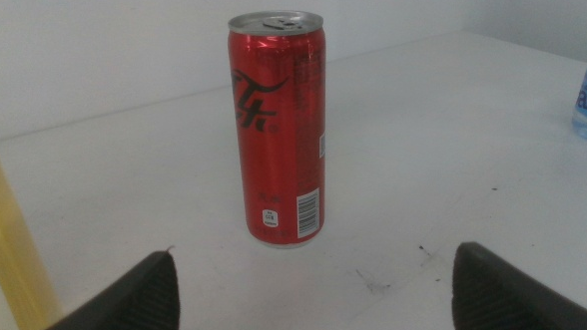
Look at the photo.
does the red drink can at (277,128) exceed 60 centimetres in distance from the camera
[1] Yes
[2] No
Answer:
2
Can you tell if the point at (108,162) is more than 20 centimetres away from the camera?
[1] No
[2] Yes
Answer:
2
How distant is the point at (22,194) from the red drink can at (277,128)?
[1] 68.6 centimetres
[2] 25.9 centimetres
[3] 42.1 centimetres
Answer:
2
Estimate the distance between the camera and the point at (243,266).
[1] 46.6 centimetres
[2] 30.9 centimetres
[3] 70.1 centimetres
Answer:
2
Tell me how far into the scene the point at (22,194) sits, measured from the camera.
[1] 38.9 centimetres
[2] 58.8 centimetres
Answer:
1
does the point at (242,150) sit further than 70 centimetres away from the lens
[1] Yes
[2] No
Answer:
2
